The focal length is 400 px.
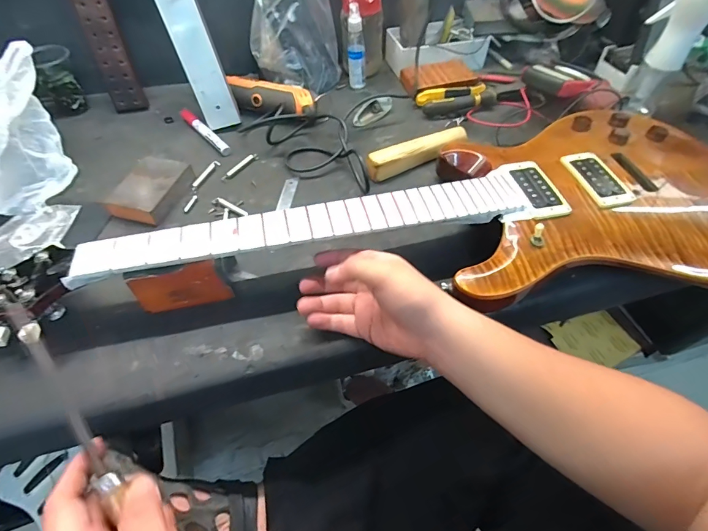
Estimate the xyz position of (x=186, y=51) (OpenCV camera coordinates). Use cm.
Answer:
(-24.5, -31.1, 57.9)

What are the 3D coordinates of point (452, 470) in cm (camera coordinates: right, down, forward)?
(12.7, 26.5, 51.7)

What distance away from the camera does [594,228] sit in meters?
0.45

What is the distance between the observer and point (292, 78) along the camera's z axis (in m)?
0.69

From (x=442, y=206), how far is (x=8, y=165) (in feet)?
1.85

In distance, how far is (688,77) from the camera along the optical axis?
73.8cm

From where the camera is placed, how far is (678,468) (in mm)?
299

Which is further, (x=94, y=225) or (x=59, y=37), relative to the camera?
(x=59, y=37)

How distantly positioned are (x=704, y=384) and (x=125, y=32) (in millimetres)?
1886

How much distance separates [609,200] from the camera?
462 millimetres

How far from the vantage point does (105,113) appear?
686mm

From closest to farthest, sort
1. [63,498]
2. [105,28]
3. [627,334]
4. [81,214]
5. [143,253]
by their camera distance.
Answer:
[63,498], [143,253], [81,214], [105,28], [627,334]

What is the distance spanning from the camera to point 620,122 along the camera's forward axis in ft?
1.86

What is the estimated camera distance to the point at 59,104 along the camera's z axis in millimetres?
657

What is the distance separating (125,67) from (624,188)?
74.6 cm

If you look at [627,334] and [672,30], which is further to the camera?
[627,334]

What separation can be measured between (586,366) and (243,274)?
370 mm

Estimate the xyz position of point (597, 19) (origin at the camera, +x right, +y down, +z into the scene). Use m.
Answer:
(0.448, -0.451, 0.715)

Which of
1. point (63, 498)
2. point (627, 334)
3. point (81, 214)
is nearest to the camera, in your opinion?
point (63, 498)

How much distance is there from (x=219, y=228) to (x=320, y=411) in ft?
2.60

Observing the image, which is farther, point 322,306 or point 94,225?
point 94,225

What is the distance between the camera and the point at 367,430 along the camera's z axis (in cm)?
53.8

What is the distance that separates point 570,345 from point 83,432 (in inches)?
47.80
